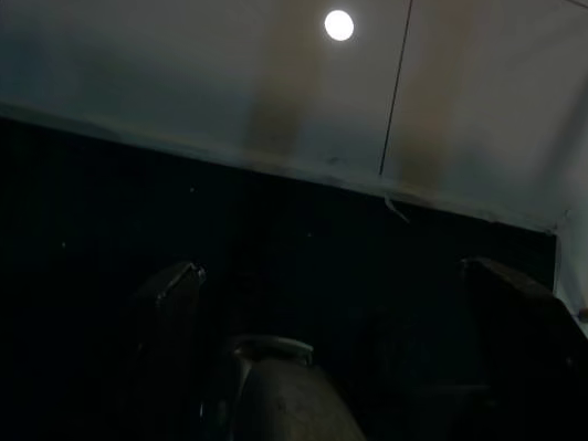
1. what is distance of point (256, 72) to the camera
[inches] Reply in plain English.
The estimated depth of point (256, 72) from the camera is 26.8 in.
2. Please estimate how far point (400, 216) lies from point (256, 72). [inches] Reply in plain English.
The real-world distance between point (400, 216) and point (256, 72) is approximately 12.5 in.
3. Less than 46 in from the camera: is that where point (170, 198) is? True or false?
true
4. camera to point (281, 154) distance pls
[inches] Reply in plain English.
From the lens, point (281, 154) is about 27.0 in away.
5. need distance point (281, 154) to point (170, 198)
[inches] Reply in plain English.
Point (281, 154) and point (170, 198) sit about 6.9 in from each other.
